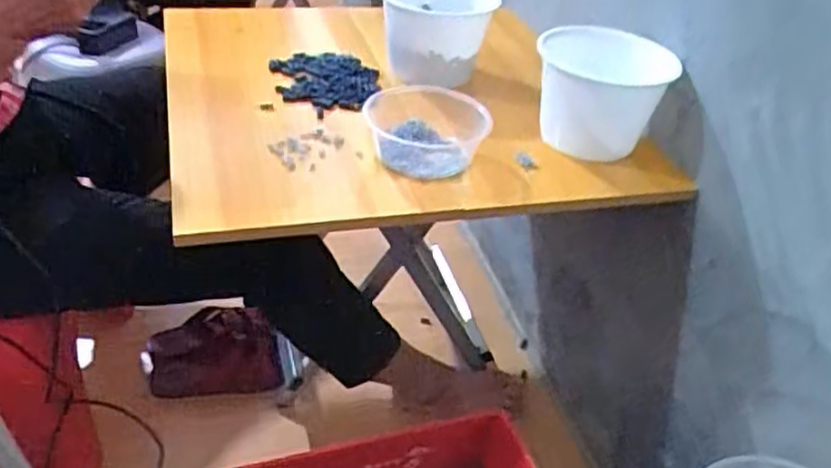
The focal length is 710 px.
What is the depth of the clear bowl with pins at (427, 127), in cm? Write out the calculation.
Endpoints: (366, 122), (493, 122)
Real size ≈ 15.2 cm
Size in pixels = 493 - 366 = 127 px
Distance from the camera = focal length · real size / size in pixels = 710 · 15.2 / 127 = 85.0 cm
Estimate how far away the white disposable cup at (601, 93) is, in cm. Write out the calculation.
Endpoints: (541, 72), (683, 72)
Real size ≈ 17.0 cm
Size in pixels = 683 - 541 = 142 px
Distance from the camera = focal length · real size / size in pixels = 710 · 17.0 / 142 = 85.0 cm
